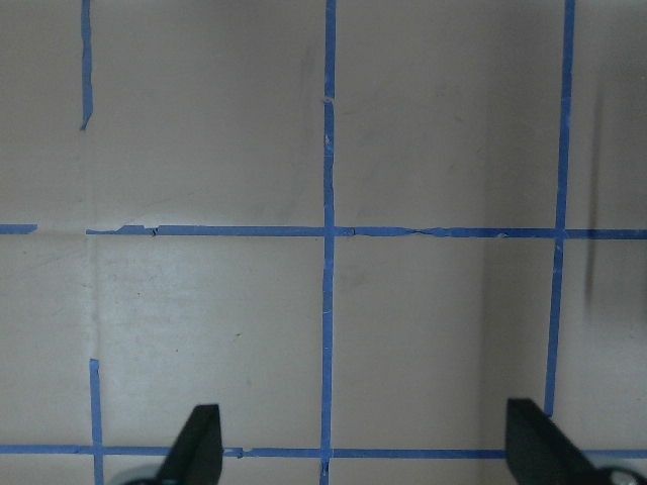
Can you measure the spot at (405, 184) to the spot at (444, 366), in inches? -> 7.7
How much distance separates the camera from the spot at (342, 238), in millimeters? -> 479
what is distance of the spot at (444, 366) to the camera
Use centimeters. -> 49.1
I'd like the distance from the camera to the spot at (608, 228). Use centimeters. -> 47.8
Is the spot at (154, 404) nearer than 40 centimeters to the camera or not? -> No
